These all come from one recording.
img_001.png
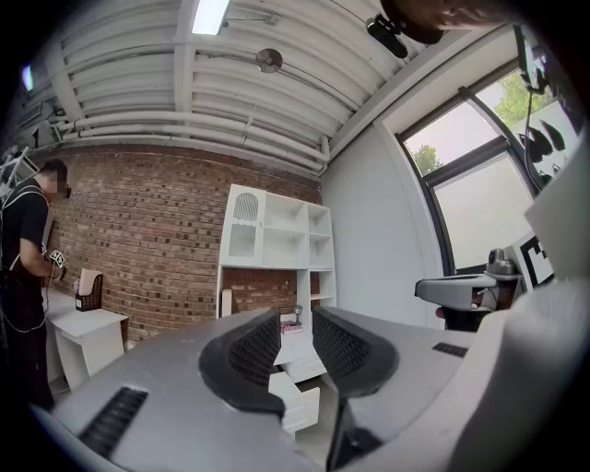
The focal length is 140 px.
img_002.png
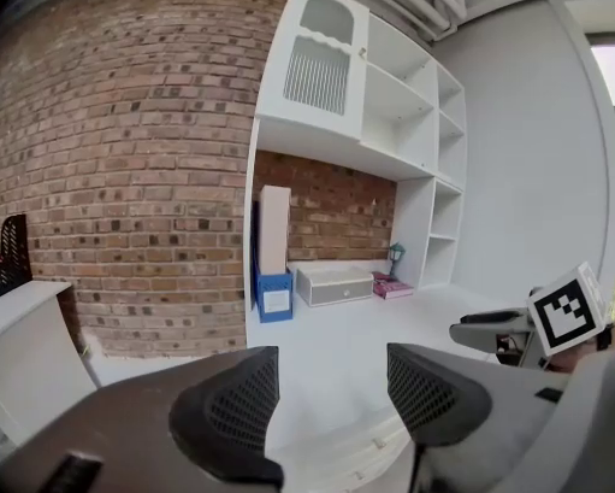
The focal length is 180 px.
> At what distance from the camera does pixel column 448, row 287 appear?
73.8 centimetres.
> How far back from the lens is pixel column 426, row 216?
67.7 centimetres.
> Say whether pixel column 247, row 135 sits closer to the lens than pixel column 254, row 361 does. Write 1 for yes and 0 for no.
0
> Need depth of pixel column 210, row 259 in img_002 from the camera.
70.5 centimetres.
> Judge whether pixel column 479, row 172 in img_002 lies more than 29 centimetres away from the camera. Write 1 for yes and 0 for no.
1
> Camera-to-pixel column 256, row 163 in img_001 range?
160.9 centimetres.
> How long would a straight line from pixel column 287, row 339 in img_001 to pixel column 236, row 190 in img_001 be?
118.3 centimetres.
